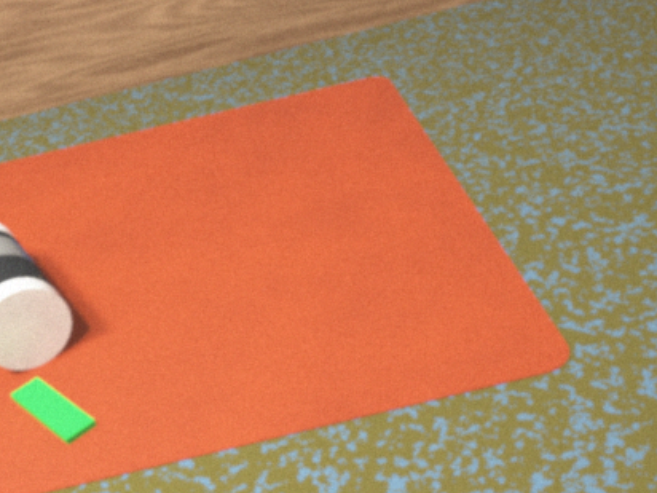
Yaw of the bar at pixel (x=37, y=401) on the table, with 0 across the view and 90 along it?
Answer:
45 deg
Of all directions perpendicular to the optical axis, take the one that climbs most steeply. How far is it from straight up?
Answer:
32 deg
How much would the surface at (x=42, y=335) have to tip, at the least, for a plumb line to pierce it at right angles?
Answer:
90 deg
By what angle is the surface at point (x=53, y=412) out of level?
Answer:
0 deg
